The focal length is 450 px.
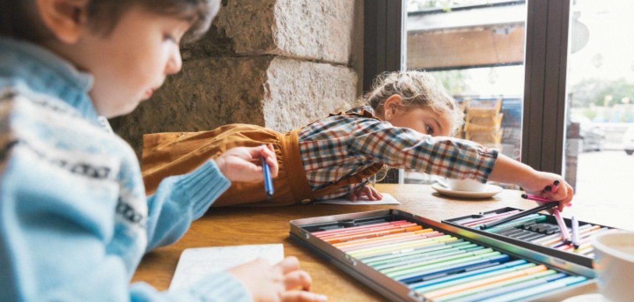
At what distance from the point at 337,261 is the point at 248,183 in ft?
1.40

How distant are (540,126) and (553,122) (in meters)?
0.04

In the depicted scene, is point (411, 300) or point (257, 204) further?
point (257, 204)

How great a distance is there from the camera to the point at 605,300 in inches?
16.7

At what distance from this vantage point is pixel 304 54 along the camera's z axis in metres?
1.48

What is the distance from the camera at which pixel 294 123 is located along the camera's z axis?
151cm

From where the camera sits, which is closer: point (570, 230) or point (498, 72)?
point (570, 230)

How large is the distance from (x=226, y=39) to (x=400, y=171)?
0.98 m

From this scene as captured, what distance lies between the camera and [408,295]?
0.44 meters

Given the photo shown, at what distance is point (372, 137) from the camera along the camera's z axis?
1.02m

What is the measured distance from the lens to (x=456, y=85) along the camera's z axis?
194 centimetres

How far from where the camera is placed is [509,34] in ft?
5.86

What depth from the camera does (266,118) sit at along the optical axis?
1385 mm

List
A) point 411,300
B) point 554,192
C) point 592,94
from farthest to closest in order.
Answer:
point 592,94
point 554,192
point 411,300

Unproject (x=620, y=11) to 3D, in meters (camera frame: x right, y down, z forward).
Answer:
(1.12, -0.52, 1.66)

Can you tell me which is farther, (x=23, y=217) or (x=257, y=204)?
(x=257, y=204)

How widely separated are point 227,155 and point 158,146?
1.81 feet

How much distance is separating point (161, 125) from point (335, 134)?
27.9 inches

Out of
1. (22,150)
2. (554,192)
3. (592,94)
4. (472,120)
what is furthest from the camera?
(472,120)

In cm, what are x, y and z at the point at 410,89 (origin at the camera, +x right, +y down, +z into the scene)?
(28, -18, 135)

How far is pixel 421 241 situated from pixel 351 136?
0.46 meters

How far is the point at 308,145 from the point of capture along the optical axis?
106cm

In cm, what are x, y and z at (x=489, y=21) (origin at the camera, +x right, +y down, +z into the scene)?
(71, -53, 185)
